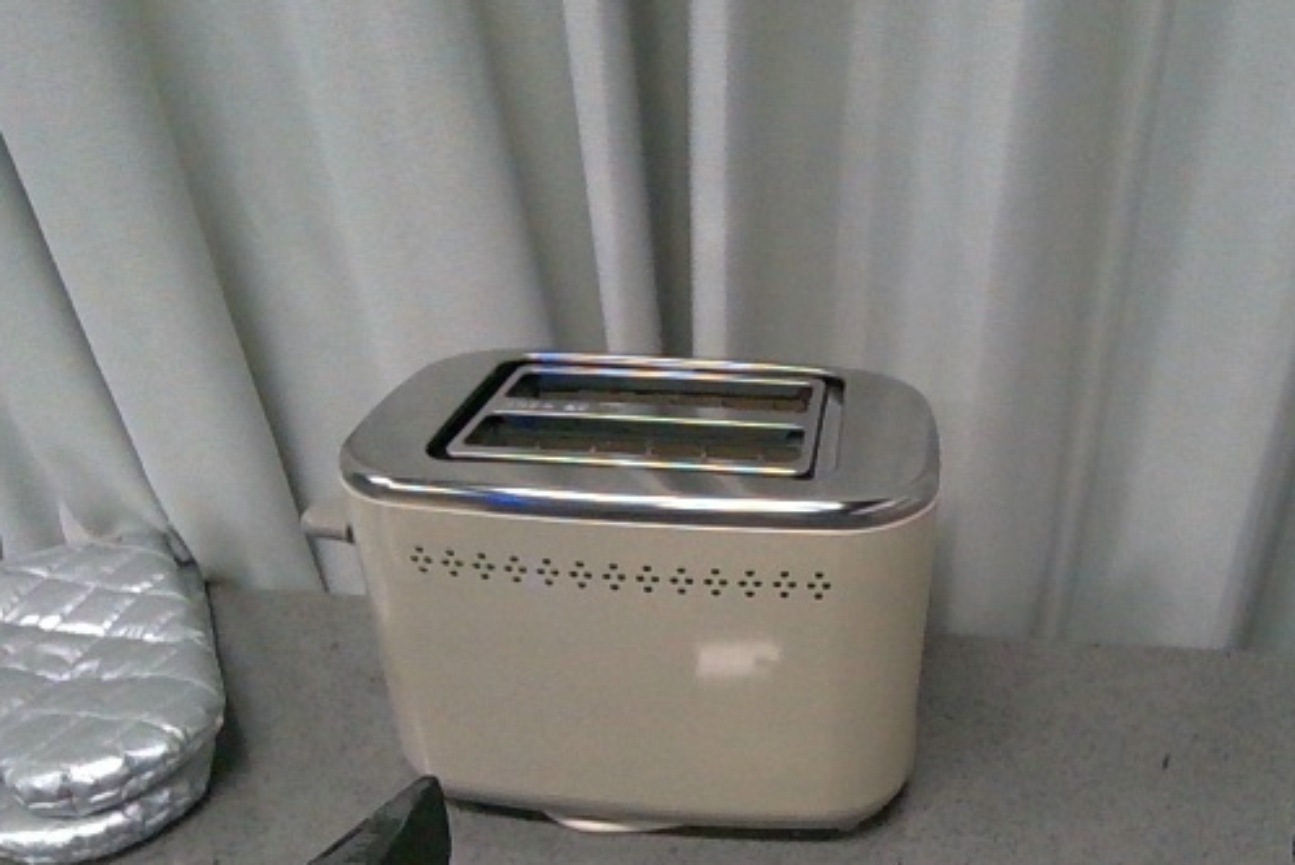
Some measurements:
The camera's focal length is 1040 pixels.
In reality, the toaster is 0.23 m wide.
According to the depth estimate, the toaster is 0.40 m from the camera.
